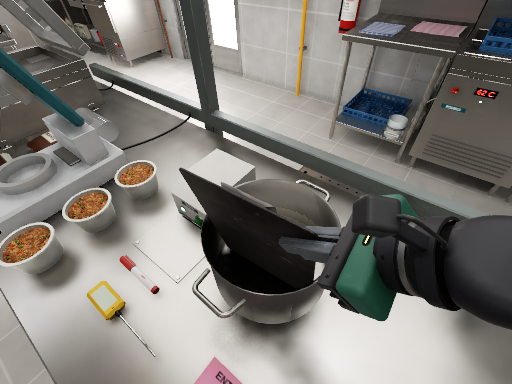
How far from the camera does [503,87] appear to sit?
1.492 metres

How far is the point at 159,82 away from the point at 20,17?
254.5 cm

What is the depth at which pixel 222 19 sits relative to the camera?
335.0 centimetres

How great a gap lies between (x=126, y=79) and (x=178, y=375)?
124.0 centimetres

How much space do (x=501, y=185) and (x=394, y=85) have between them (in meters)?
1.275

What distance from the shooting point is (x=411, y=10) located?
2.083 meters

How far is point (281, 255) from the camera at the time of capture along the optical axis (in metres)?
0.432

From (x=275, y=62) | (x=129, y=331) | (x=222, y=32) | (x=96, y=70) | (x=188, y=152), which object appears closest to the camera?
(x=129, y=331)

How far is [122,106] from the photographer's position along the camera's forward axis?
1202mm

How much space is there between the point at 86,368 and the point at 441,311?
0.703 m

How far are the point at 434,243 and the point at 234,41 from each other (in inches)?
152.28

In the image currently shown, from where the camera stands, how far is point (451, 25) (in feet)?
6.216

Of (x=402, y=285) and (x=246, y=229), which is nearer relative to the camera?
(x=402, y=285)

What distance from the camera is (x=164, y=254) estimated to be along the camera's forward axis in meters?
0.640

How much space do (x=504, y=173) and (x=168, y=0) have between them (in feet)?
14.241

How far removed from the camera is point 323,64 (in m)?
2.816

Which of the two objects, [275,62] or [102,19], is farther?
[102,19]

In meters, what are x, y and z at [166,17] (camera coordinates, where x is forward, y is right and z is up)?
(3.868, -1.344, 2.621)

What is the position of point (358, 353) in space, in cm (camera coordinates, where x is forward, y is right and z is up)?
(48.2, 19.2, -30.2)

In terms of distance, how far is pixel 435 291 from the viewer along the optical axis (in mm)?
177

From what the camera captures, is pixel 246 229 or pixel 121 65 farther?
pixel 121 65

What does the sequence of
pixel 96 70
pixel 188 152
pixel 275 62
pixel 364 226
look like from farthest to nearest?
pixel 275 62, pixel 96 70, pixel 188 152, pixel 364 226

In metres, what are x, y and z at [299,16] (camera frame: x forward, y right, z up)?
(2.676, 0.452, 1.824)
